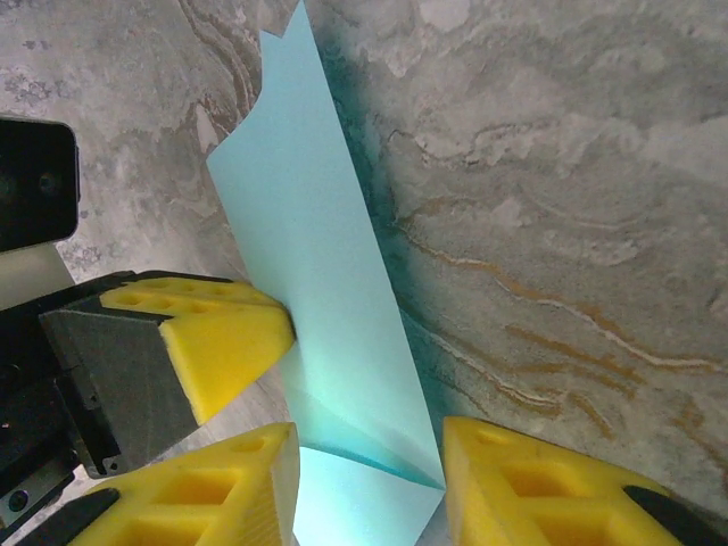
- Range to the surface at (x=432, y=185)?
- 8.4 centimetres
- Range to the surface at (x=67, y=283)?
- 18.1 centimetres
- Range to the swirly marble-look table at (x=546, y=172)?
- 6.5 centimetres
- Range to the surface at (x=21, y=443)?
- 13.6 centimetres
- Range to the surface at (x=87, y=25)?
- 30.2 centimetres
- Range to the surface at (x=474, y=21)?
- 6.7 centimetres
